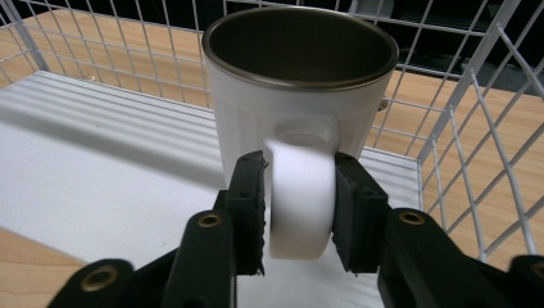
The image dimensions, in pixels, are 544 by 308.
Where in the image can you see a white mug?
[302, 84]

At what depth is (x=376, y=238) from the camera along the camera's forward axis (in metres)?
0.07

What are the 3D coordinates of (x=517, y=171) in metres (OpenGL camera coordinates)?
(0.209, -0.015, -0.235)

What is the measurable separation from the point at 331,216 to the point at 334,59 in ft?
0.35

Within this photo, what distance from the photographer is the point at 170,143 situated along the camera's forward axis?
0.22m

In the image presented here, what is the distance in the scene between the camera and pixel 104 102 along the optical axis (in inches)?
10.24

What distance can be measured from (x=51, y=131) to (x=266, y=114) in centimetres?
23.0

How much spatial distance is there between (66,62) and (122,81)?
94 millimetres

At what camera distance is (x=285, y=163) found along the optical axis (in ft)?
0.27

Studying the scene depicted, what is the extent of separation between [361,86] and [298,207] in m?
0.04

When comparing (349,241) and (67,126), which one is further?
(67,126)

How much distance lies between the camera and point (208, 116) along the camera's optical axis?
0.813 feet

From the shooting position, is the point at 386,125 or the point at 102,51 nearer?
the point at 386,125

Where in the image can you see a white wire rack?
(476, 116)

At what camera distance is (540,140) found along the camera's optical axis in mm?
265

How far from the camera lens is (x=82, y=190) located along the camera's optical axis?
0.616 ft

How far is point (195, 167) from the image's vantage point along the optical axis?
0.671ft

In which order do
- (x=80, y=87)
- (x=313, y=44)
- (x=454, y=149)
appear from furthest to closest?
(x=80, y=87) > (x=454, y=149) > (x=313, y=44)

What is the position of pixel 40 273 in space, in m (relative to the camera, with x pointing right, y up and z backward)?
(-0.136, -0.071, -0.163)
